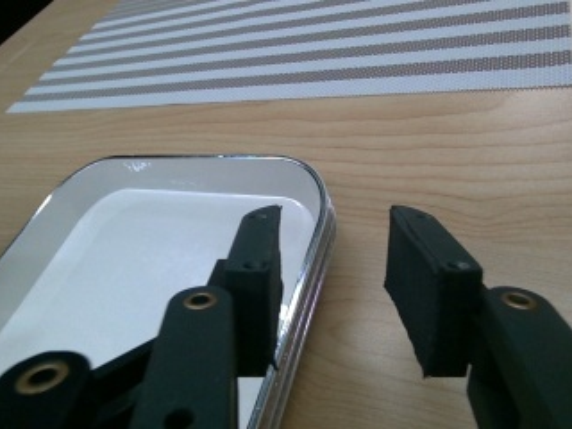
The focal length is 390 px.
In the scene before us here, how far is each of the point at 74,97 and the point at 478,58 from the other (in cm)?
32.1

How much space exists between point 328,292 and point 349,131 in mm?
90

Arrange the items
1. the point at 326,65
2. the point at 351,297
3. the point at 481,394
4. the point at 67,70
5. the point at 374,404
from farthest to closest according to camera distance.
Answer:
the point at 67,70, the point at 326,65, the point at 351,297, the point at 374,404, the point at 481,394

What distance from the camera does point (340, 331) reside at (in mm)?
140

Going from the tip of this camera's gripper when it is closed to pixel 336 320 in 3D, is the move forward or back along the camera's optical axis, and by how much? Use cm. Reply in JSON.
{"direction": "forward", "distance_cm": 3.1}

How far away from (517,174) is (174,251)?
152 mm

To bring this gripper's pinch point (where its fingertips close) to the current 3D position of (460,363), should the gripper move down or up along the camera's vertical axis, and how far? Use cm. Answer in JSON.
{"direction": "down", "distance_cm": 2.3}

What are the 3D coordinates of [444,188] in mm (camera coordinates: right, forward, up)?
(67, 160, 11)

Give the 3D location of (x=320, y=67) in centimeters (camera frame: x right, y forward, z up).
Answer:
(2.2, 24.4, 9.3)

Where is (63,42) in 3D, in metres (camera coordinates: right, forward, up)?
(-0.251, 0.448, 0.195)

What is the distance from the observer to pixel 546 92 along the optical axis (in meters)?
0.171

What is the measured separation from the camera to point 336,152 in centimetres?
19.4

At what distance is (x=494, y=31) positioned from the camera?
0.208m

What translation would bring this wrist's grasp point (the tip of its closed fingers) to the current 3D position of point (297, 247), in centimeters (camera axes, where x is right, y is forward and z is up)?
(-0.9, 5.0, -0.7)

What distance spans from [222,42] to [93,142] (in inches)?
4.95

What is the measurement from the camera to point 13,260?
18.9 centimetres

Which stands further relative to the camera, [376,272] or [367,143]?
[367,143]

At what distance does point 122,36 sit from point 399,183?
35.2cm

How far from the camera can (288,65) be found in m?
0.258

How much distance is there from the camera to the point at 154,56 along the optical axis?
339 millimetres

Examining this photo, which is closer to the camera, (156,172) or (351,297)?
(351,297)

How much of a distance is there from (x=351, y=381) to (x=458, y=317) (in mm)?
68

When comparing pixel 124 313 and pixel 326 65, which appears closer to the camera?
pixel 124 313

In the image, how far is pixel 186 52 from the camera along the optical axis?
322mm

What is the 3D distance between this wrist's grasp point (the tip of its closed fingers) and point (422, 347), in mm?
42

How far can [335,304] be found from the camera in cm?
14.7

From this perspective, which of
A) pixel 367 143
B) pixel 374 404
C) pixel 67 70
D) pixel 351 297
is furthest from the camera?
pixel 67 70
